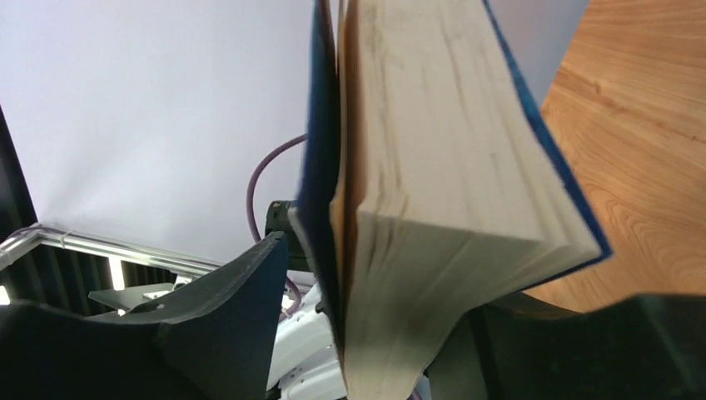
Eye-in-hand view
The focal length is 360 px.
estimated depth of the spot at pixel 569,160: 42.9 centimeters
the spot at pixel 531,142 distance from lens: 6.5 centimeters
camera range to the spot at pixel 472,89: 7.3 centimeters
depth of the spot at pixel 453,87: 7.3 centimeters
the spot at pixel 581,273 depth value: 36.7 centimeters
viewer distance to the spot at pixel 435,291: 7.2 centimeters
